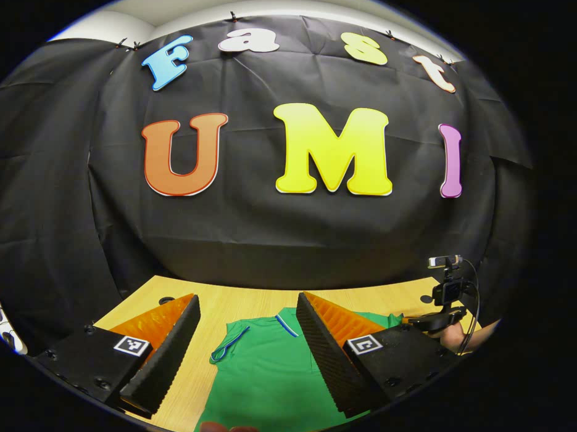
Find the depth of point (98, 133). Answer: 396 millimetres
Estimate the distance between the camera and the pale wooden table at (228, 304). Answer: 474 millimetres
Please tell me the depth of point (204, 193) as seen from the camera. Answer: 512 millimetres
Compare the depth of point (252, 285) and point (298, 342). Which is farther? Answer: point (252, 285)
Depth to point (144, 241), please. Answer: 517 millimetres
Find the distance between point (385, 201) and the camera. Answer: 524 millimetres
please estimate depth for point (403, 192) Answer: 521 millimetres
